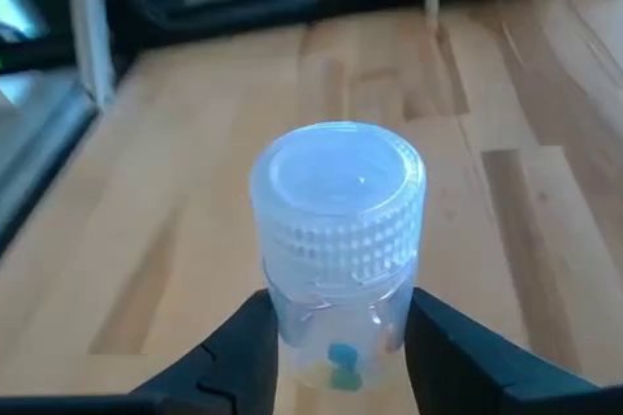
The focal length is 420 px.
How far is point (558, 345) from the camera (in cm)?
17.5
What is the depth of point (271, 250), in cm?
8.1
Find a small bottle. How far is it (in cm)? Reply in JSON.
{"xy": [336, 260], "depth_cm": 7.6}
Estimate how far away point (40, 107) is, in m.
0.434
